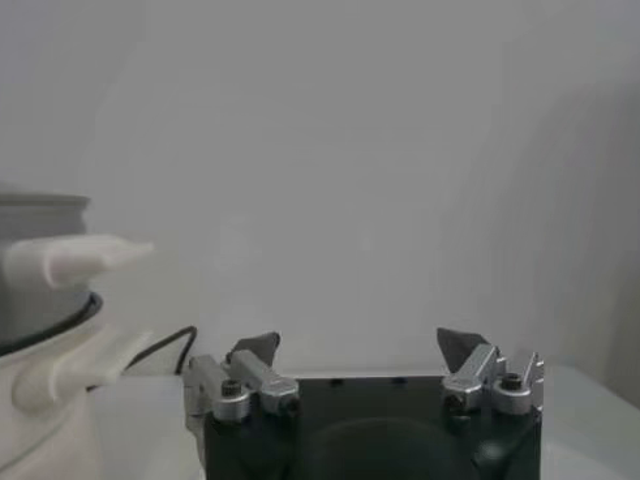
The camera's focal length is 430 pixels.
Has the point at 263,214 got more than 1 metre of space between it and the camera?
no
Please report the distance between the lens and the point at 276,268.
around 0.540 metres
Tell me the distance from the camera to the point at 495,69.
around 0.513 metres
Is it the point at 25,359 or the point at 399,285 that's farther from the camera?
the point at 399,285
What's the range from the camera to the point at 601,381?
around 0.548 metres
